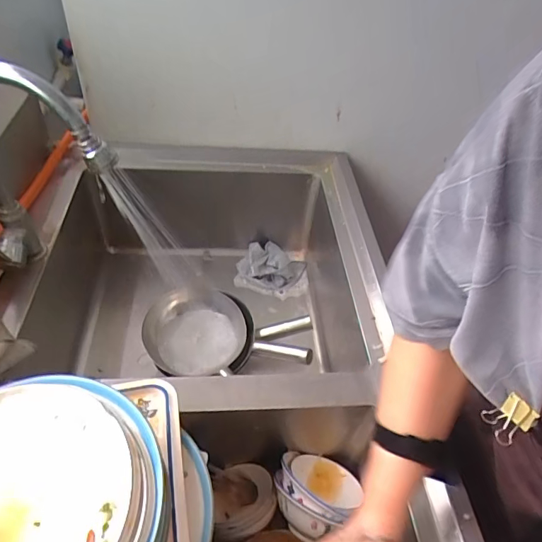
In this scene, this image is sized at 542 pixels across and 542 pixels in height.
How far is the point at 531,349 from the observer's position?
0.886ft

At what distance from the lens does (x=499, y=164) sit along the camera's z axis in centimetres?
23.3

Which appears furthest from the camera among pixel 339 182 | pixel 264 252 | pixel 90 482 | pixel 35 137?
pixel 264 252

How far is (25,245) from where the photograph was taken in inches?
25.30

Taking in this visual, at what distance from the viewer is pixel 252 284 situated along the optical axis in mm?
1004

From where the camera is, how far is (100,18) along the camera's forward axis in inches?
22.26

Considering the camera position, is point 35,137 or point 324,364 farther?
point 324,364

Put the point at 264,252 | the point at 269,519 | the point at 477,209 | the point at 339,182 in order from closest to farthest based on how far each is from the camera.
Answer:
the point at 477,209 → the point at 269,519 → the point at 339,182 → the point at 264,252

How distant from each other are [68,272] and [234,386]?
2.023 ft

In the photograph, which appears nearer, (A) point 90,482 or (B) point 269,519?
(A) point 90,482

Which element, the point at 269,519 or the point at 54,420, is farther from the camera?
the point at 269,519

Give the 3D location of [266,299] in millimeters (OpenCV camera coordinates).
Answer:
(-11, 66, 992)

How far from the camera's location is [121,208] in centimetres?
60.0

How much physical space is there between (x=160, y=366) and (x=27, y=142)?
48.3 cm

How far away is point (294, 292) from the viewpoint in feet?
3.365

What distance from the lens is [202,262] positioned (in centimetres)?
104.2

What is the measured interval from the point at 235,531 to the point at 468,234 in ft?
1.810

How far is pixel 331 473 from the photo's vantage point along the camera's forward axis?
0.699 m

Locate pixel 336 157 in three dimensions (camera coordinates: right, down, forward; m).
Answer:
(0.146, -0.254, 0.957)

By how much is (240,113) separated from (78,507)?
0.766 m

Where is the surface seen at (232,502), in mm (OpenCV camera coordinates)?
(-61, 368, 680)

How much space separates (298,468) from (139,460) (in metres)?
0.378

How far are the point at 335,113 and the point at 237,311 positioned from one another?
46.2 centimetres
